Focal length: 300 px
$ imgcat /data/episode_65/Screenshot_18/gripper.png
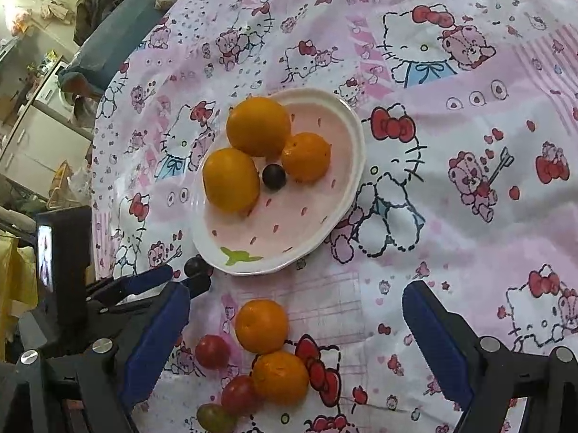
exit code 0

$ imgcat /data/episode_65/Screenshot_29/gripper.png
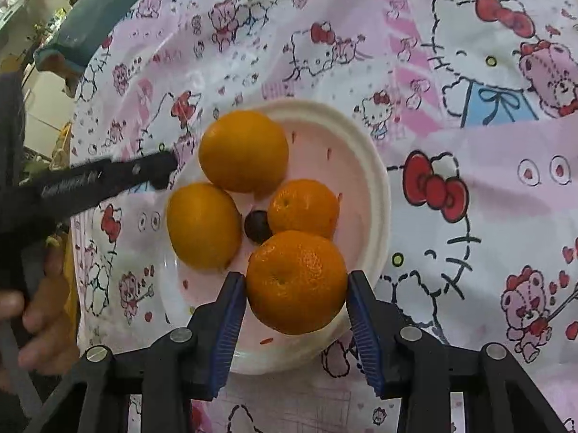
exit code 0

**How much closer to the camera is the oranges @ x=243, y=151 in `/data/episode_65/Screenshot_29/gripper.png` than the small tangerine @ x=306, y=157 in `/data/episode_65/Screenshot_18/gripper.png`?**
6.0 cm

